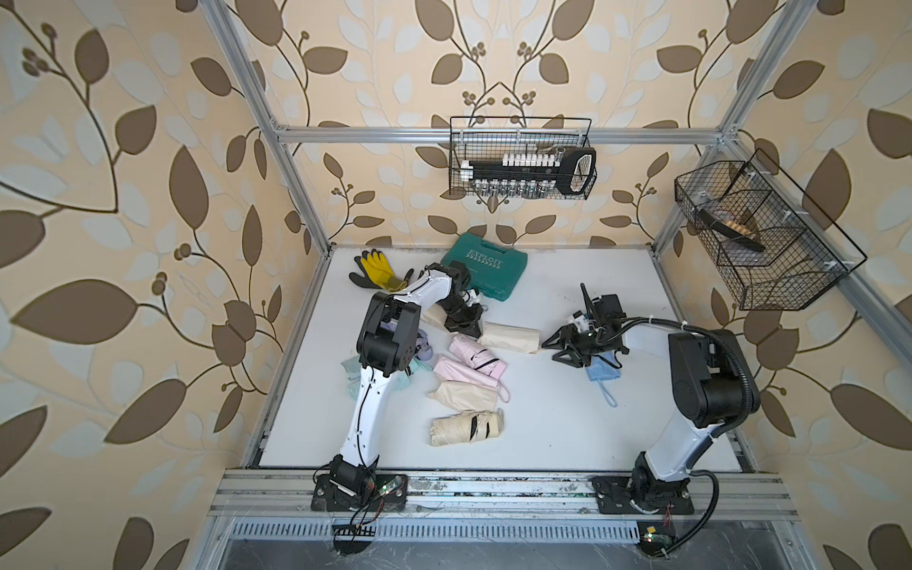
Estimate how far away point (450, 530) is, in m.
0.718
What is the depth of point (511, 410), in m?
0.884
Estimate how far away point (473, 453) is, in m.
0.808
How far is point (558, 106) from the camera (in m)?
0.886
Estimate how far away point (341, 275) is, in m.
1.170
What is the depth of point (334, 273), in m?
1.171
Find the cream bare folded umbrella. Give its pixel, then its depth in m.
(468, 425), 0.805 m
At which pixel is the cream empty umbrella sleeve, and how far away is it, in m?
(465, 393), 0.882 m
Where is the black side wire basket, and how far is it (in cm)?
(774, 250), 74.5 cm
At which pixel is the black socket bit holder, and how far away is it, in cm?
(574, 170), 85.2 cm
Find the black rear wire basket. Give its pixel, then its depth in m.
(504, 157), 0.825 m
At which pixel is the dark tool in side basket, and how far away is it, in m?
(725, 231), 0.755 m
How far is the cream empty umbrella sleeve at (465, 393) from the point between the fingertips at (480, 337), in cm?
18.0
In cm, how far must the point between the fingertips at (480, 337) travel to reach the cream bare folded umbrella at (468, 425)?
26.8
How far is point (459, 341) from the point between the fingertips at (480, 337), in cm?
8.6
